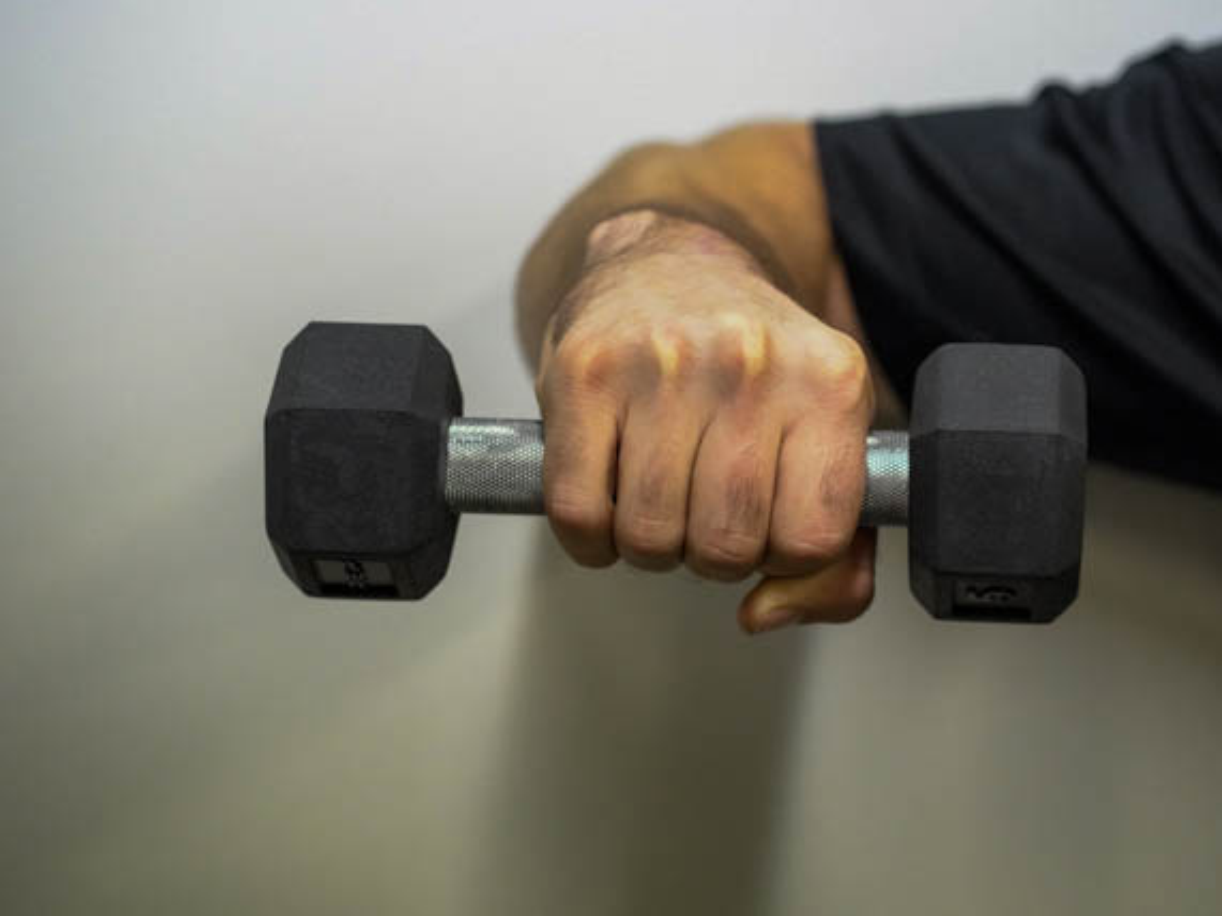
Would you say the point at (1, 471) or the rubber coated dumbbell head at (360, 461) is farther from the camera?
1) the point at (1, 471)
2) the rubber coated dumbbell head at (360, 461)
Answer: 1
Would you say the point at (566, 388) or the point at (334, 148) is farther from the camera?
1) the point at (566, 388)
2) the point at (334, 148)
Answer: 2
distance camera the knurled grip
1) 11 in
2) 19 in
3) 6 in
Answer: 2
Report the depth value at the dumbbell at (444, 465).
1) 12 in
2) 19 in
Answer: 2
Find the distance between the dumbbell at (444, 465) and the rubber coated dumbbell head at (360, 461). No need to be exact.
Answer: 1 in
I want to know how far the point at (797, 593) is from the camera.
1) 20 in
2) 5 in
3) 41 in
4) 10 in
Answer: 1
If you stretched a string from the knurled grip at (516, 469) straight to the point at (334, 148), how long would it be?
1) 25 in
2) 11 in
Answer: 2
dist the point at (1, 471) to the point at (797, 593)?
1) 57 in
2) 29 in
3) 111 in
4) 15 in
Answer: 4
